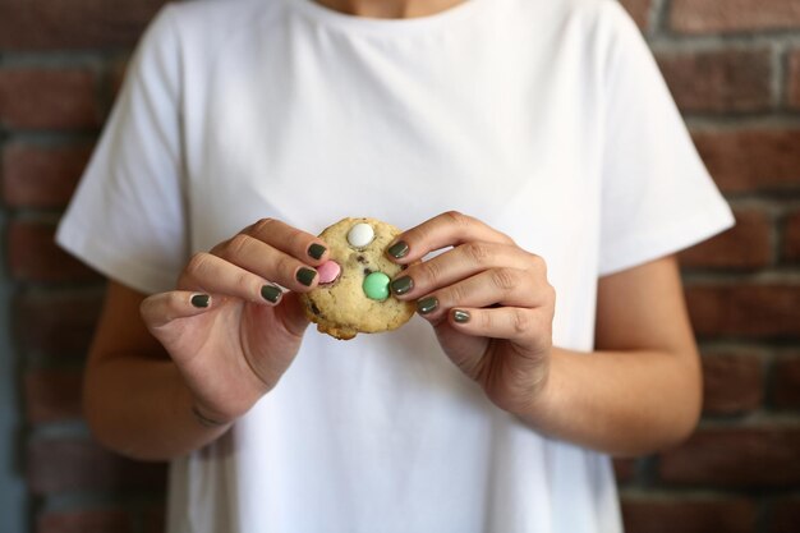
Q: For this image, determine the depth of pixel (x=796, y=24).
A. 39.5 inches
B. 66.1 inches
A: A
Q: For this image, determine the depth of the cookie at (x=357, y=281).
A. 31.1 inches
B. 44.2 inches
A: A
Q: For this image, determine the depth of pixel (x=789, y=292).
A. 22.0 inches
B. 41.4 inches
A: B
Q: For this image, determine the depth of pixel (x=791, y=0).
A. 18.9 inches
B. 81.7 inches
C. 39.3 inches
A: C
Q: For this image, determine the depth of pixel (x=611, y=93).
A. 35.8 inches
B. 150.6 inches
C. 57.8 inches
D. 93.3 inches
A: A
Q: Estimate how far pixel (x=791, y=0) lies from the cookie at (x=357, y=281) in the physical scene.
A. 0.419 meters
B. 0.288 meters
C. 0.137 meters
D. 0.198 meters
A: A
